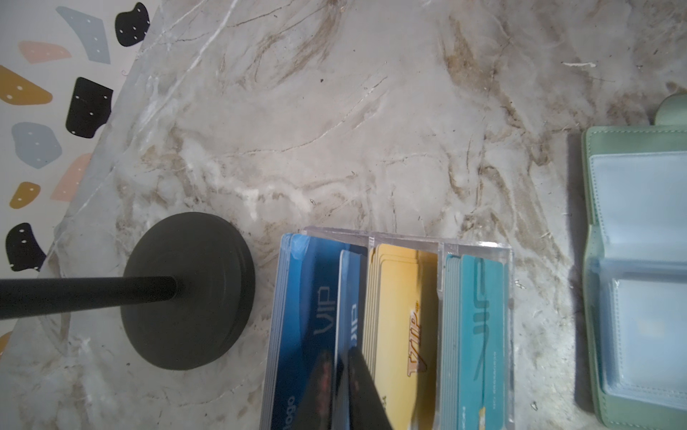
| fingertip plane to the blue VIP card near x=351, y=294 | 2.5 cm |
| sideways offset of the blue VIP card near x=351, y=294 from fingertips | 0.7 cm to the right |
